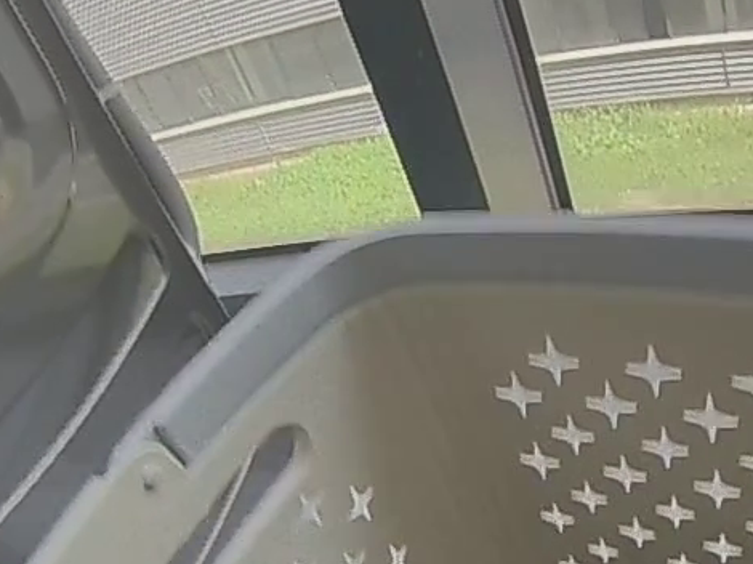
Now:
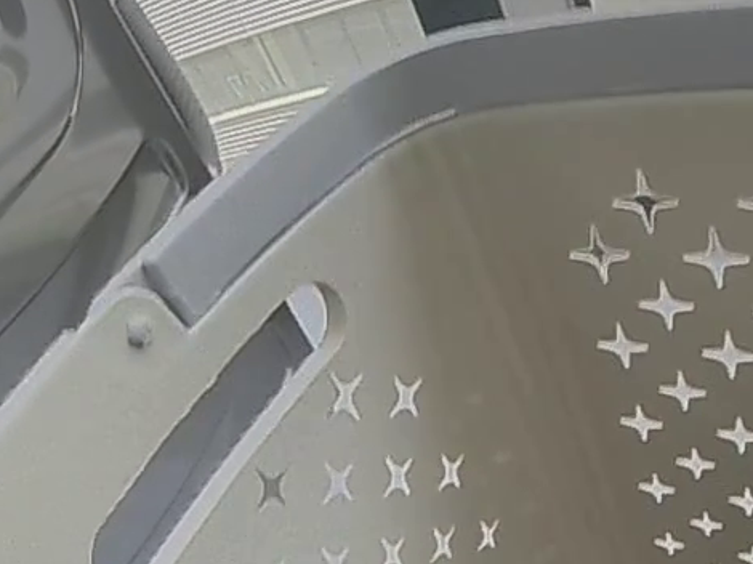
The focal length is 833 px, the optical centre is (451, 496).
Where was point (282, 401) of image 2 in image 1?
[261, 517]
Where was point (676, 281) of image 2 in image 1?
[580, 418]
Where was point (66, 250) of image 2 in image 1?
[64, 327]
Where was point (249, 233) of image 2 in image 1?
[234, 390]
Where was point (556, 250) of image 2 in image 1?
[484, 389]
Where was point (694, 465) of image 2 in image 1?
[602, 552]
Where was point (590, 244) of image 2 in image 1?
[511, 386]
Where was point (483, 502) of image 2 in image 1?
out of view
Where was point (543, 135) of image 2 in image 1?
[472, 306]
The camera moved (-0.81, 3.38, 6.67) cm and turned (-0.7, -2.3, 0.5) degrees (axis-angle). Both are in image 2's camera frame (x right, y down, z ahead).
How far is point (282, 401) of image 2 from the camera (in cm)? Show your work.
In image 1: (261, 517)
Lens distortion: small
Without the rotation = (261, 517) rotated by (0.7, 2.3, -0.5) degrees = (296, 508)
Disparity in y = 508 - 401 = 107 px
Pixels from centre = 508 - 496 = 12 px
Depth = (focal length × move down - pixels from centre × move ahead) / disparity = (833 × 3.38 - 12 × 6.67) / 107 = (2815.54 - 80.04) / 107 = 2735.5 / 107 = 25.6 cm
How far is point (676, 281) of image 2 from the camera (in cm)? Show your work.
In image 1: (580, 418)
Lens distortion: too large to triangulate
Estimated depth ≈ 26.1 cm
